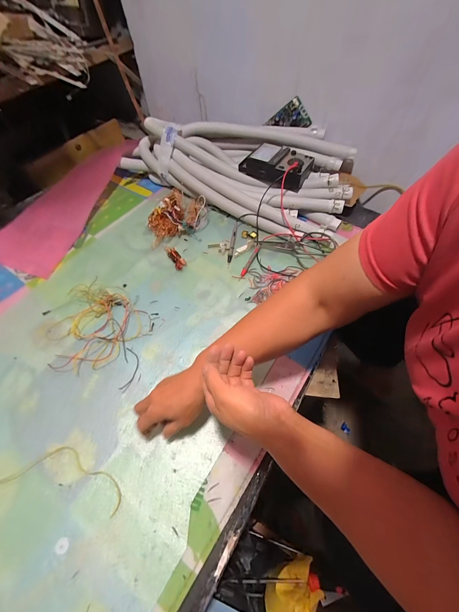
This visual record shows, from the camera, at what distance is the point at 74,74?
0.685 meters

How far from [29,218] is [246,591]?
99.8 centimetres

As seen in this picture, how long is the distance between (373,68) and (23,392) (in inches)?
41.12

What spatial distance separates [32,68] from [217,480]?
1.058 metres

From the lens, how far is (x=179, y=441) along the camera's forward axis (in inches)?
17.53

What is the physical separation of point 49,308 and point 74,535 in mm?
428

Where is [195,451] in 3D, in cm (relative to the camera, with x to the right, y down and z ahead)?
(-5.8, 24.4, 43.7)

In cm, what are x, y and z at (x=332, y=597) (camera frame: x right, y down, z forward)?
(22.0, 62.1, 55.7)

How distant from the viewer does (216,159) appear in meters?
0.745

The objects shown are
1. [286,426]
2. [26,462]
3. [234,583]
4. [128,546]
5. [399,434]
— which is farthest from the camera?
[399,434]

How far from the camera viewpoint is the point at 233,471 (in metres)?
0.425

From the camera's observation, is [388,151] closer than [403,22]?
No

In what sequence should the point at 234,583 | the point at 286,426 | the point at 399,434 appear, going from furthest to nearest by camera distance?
the point at 399,434 > the point at 234,583 > the point at 286,426

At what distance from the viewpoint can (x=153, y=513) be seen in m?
0.395

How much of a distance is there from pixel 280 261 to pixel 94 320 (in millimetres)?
454

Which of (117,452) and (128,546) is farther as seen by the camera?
(117,452)

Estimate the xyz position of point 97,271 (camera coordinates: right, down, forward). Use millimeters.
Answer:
(-315, -82, 624)

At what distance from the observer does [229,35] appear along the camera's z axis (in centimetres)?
60.8

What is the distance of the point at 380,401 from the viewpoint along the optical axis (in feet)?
2.359

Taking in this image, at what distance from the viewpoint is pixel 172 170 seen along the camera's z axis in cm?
73.2

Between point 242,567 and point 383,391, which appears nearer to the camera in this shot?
point 242,567

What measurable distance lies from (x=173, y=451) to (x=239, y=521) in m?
0.143

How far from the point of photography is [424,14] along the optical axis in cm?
56.1
